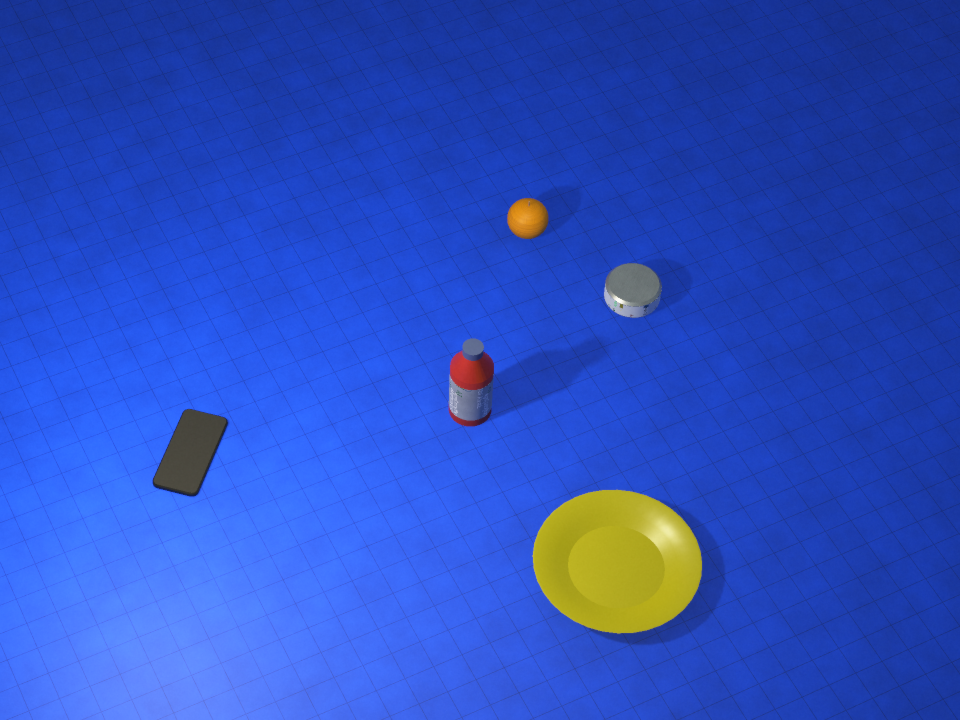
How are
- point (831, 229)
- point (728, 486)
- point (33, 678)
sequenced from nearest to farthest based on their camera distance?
point (33, 678), point (728, 486), point (831, 229)

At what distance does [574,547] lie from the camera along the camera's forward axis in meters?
3.087

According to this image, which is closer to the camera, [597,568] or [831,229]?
[597,568]

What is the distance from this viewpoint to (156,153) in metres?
3.518

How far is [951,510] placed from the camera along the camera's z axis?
3151mm

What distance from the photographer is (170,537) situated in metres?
3.080

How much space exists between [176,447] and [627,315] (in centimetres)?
70.3

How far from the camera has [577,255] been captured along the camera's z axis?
341.8 cm

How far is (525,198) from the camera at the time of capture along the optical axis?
3.415 metres

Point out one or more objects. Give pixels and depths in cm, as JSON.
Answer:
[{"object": "can", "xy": [632, 290], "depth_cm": 333.4}, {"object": "plate", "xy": [617, 561], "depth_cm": 307.6}]

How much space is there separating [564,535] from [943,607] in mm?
529

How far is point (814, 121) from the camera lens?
142.11 inches

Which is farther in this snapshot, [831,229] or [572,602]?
[831,229]

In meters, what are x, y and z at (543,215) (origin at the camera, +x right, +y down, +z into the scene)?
(0.097, -0.221, 3.401)

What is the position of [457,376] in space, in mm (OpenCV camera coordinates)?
(-32, 23, 3135)

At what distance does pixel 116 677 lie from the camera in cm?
294.3

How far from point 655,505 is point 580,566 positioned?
143 millimetres

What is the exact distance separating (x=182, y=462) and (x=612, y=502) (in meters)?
0.610
